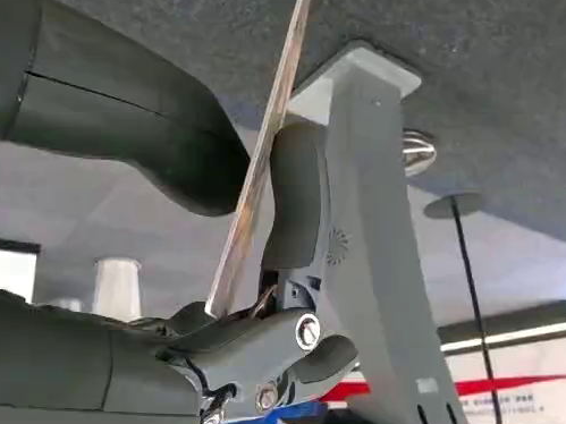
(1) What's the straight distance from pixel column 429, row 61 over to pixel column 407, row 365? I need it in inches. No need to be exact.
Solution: The distance is about 33 in.
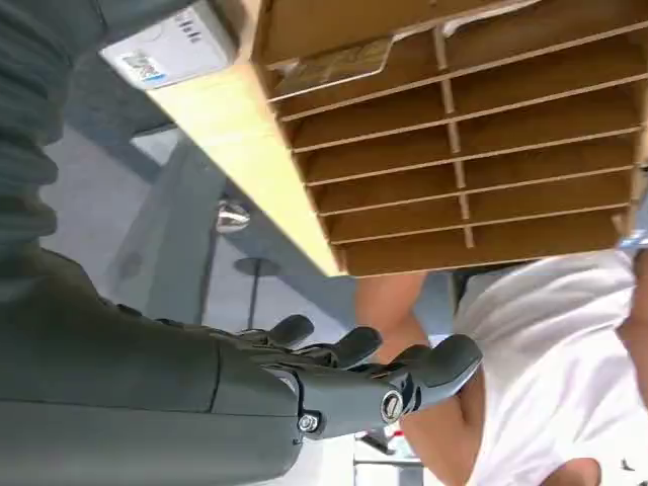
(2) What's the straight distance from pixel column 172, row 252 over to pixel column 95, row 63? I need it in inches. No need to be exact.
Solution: The distance is about 23 in.
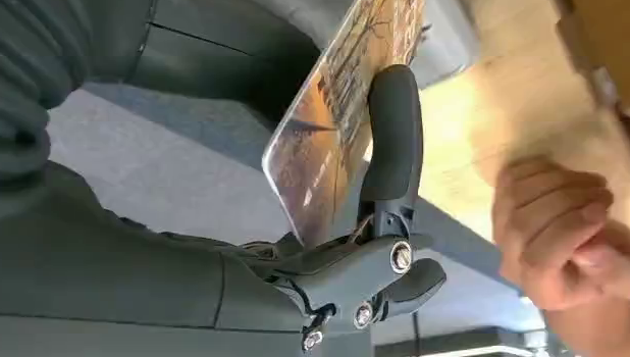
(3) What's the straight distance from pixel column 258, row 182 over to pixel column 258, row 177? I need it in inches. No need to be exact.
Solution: The distance is about 1 in.
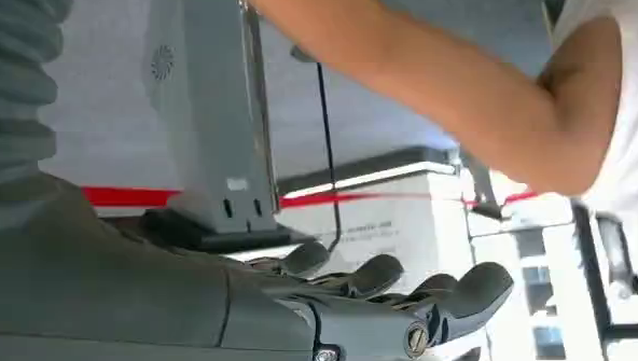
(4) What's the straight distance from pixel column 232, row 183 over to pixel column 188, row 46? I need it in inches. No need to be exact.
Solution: The distance is about 14 in.
